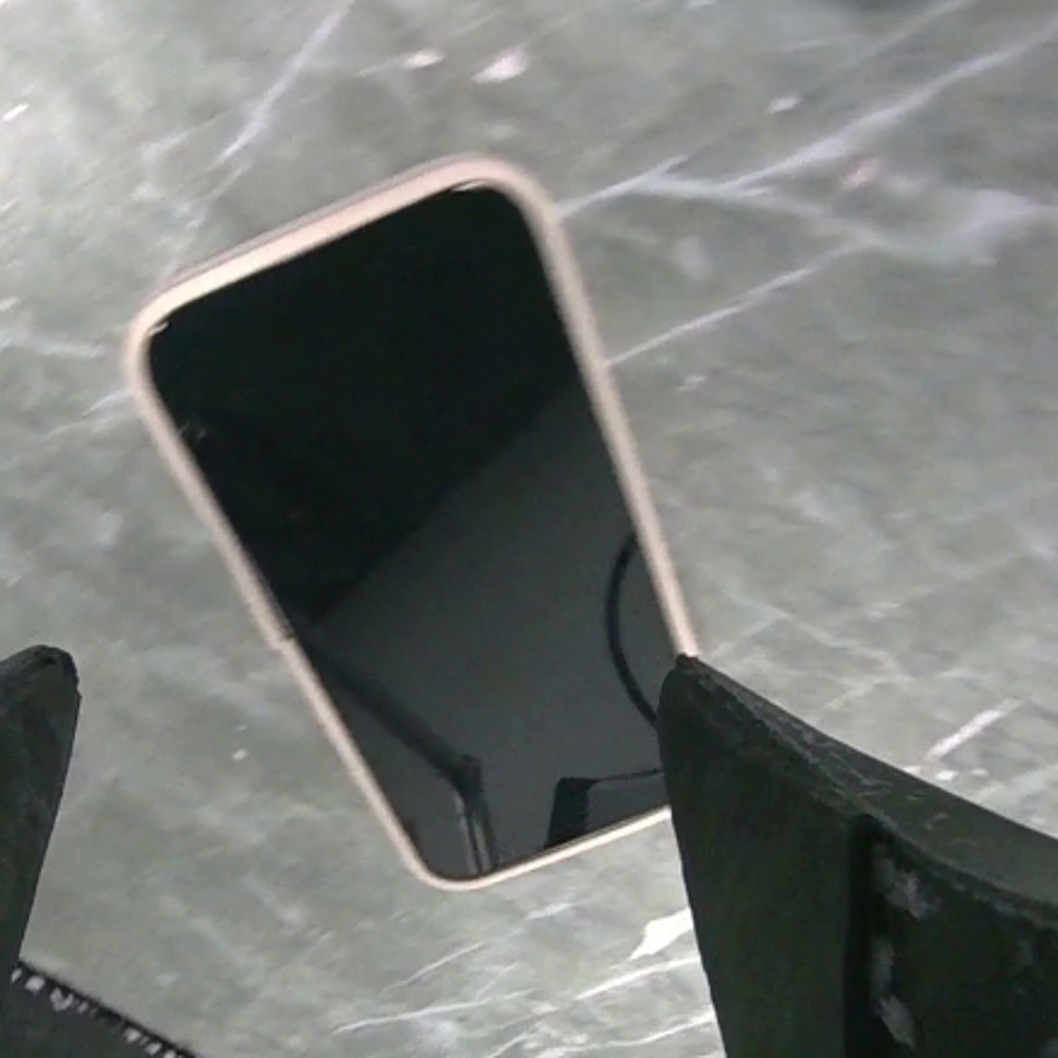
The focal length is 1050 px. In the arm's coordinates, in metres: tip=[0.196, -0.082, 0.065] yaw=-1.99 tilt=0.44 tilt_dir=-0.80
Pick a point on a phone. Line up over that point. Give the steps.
Phone: pixel (368, 365)
Where the gripper would land: (323, 500)
Offset right in the picture ≈ 0.009 m
Offset up in the picture ≈ 0.026 m
Picture right, in the arm's axes = (cos(yaw), sin(yaw)) = (cos(-1.99), sin(-1.99)) = (-0.407, -0.913)
Picture up, in the arm's axes = (-sin(yaw), cos(yaw)) = (0.913, -0.407)
Move = offset right × picture right + offset up × picture up = 0.009 × (-0.407, -0.913) + 0.026 × (0.913, -0.407) = (0.020, -0.019) m
New position = tip + move = (0.196, -0.082) + (0.020, -0.019) = (0.216, -0.101) m
Length of the move = √(0.020² + (-0.019)²) = 0.028 m
Lined up before the move (within 0.02 m)? 0.028 ≥ 0.02, so no
